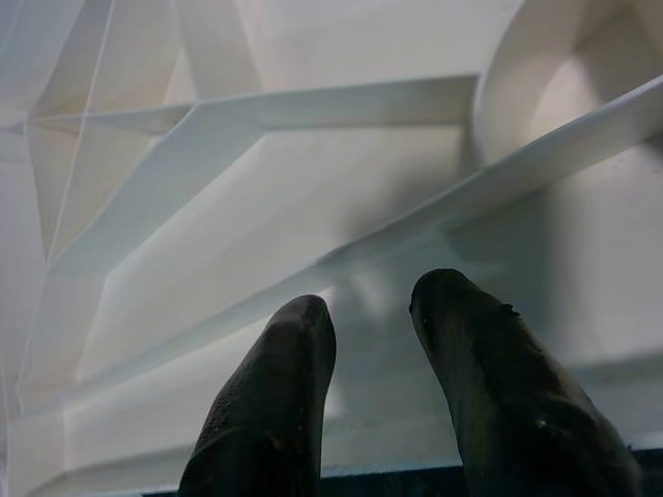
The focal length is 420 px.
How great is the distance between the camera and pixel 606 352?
3.97 inches

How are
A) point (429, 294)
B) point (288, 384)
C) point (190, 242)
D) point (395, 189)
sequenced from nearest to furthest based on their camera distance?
point (288, 384) → point (429, 294) → point (395, 189) → point (190, 242)

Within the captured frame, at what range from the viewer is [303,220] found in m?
0.167

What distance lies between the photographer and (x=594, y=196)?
0.350ft

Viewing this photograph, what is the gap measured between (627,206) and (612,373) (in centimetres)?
4.1

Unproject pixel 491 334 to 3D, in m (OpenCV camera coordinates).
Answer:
(0.025, 0.015, 0.069)

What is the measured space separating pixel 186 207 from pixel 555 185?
152 mm

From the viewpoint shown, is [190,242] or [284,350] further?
[190,242]

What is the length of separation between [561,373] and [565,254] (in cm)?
5.6

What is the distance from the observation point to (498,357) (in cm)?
6.4

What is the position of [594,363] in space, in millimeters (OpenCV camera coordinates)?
(62, 29, 101)

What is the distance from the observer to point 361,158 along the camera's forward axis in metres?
0.142

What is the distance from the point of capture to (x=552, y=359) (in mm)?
65

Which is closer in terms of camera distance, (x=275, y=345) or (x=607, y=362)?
(x=275, y=345)

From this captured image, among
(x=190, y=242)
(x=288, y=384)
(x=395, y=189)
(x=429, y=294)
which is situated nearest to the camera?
(x=288, y=384)

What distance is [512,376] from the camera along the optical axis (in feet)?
0.199

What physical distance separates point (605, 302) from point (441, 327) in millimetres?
49

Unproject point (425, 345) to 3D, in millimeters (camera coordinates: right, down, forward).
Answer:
(21, 23, 99)

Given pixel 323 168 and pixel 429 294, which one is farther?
pixel 323 168

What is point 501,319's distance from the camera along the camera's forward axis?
0.238 ft

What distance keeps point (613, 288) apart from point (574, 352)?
0.018 meters

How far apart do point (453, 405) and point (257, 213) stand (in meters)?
0.123

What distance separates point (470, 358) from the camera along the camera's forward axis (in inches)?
2.68
